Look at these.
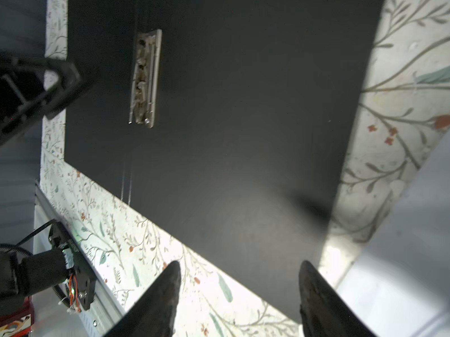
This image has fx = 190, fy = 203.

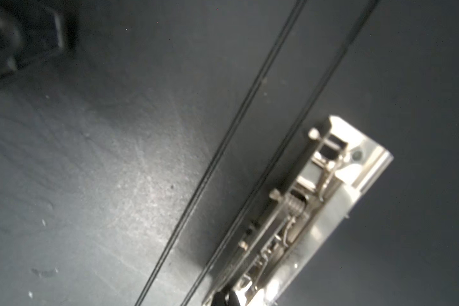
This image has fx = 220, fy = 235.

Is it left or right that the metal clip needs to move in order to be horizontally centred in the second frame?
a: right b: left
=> b
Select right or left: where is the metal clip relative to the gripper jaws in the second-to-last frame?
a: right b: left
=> b
